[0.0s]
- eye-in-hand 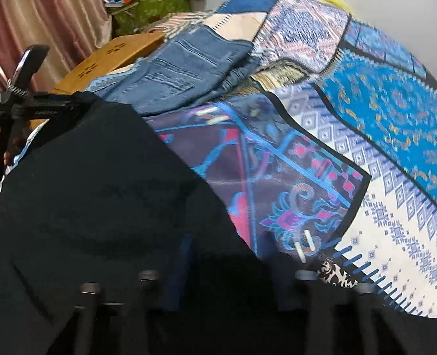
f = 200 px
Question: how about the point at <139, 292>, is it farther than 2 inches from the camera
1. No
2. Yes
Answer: 2. Yes

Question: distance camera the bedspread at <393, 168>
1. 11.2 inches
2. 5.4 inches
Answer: 2. 5.4 inches

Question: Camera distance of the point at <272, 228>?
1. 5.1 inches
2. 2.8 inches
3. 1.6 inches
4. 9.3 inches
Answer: 1. 5.1 inches

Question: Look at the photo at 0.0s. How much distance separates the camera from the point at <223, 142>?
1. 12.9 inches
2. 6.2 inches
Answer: 2. 6.2 inches

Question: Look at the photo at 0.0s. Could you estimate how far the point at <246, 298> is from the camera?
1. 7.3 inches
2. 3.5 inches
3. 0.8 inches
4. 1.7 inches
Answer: 2. 3.5 inches

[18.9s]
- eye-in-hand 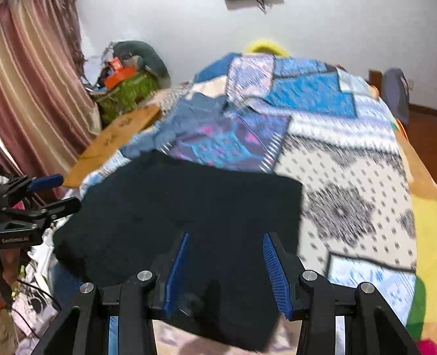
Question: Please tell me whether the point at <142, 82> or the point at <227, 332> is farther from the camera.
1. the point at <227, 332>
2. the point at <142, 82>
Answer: 2. the point at <142, 82>

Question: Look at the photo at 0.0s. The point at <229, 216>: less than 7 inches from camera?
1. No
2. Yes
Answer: 2. Yes

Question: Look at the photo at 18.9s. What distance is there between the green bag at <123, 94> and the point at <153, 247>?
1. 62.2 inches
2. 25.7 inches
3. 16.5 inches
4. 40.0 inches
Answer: 1. 62.2 inches

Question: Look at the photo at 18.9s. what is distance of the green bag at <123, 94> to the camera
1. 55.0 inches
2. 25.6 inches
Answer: 1. 55.0 inches

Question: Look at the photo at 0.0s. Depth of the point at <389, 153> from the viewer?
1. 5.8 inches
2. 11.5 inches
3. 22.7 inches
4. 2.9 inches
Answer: 1. 5.8 inches

